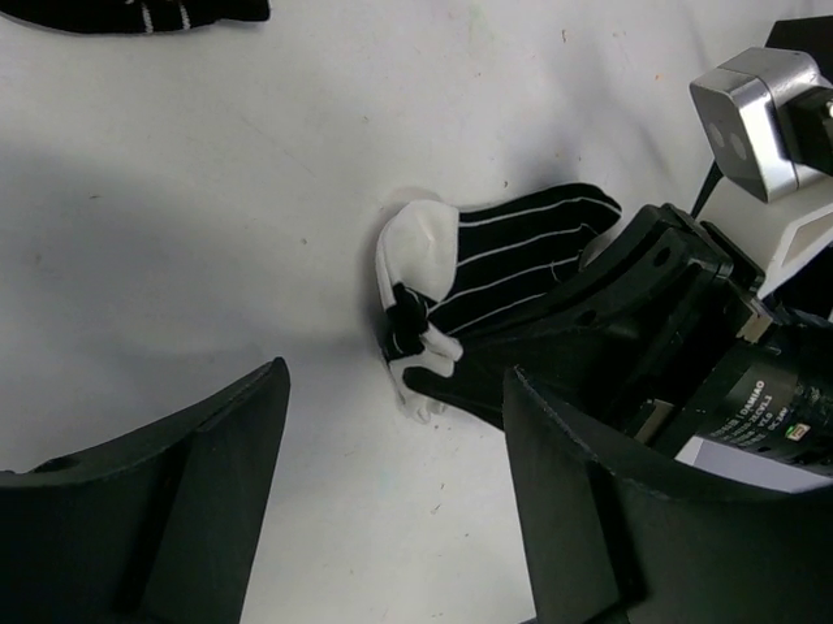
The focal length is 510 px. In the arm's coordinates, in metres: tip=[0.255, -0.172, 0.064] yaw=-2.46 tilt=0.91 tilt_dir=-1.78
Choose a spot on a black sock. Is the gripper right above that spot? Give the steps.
Black sock: at (169, 20)
Spot straight below the gripper: (293, 325)
Gap right in the image: about -0.032 m
Gap up in the image: about 0.094 m
Image right, in the arm's axes = (cos(yaw), sin(yaw)) = (cos(-2.46), sin(-2.46)) = (-0.777, -0.630)
Image up, in the arm's axes = (-sin(yaw), cos(yaw)) = (0.630, -0.777)
Move = gap right * image right + gap up * image up = -0.032 * (-0.777, -0.630) + 0.094 * (0.630, -0.777) = (0.084, -0.053) m
Target = tip + move = (0.255, -0.172) + (0.084, -0.053) = (0.339, -0.225) m
Length of the move = sqrt(0.084^2 + (-0.053)^2) = 0.099 m
Lined up (within 0.02 m)? 0.099 >= 0.02, so no
